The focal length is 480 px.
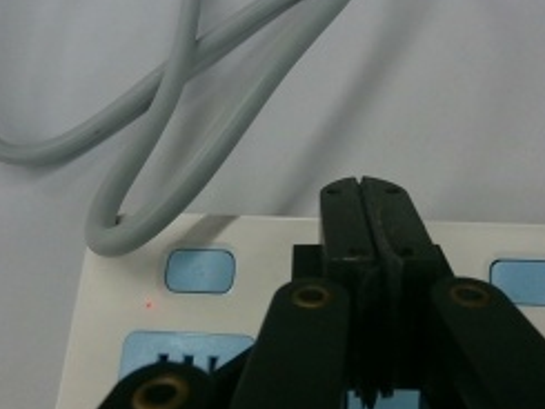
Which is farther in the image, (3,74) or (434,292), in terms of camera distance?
(3,74)

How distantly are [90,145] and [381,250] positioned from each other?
0.434ft

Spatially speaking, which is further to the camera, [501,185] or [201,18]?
[201,18]

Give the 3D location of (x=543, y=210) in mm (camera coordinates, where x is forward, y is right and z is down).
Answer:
(153, 91, 2)

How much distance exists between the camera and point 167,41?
7.47 inches

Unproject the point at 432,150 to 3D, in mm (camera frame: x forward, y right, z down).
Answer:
(165, 56, -19)

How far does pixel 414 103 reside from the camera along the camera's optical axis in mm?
171

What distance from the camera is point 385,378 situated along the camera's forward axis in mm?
81

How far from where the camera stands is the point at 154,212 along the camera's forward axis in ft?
0.38

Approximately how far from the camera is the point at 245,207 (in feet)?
0.55

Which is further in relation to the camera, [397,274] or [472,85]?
[472,85]

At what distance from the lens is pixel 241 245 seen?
0.433ft

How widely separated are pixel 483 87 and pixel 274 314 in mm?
139

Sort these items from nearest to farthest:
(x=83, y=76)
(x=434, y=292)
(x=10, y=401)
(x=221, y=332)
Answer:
(x=434, y=292)
(x=221, y=332)
(x=10, y=401)
(x=83, y=76)

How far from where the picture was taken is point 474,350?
59mm

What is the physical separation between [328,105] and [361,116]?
0.51 inches

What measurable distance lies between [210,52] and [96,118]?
0.158ft

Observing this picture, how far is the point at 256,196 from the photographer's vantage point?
169 mm

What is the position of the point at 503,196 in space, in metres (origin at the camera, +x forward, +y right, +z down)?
(0.156, 0.078, -0.003)

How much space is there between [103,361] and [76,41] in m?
0.13

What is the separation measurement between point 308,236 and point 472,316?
6.3cm

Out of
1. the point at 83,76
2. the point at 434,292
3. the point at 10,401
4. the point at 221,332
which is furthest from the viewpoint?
the point at 83,76

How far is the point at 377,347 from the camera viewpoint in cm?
8.0
